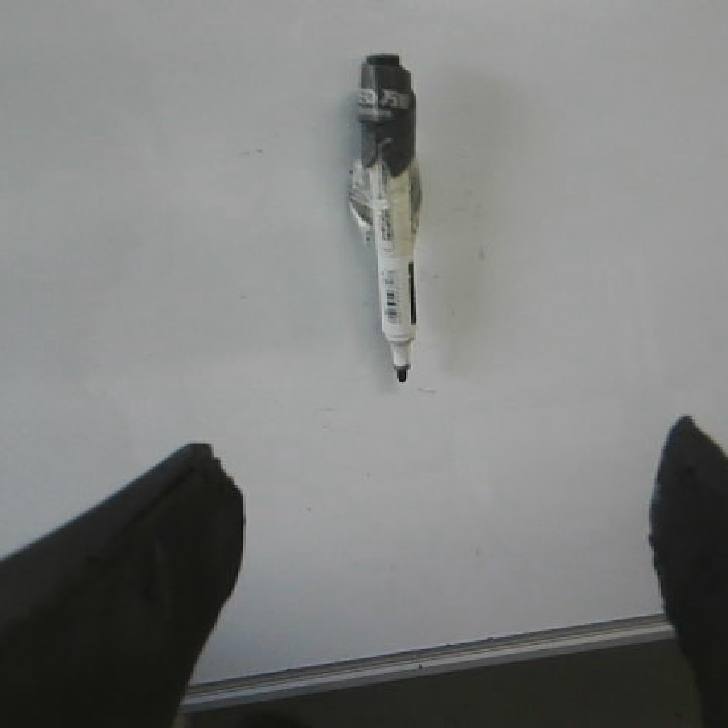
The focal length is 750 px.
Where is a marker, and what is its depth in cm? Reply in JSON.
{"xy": [387, 211], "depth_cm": 28.1}
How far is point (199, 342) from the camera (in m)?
0.32
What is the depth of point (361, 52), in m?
0.28
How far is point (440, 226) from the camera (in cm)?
31.3
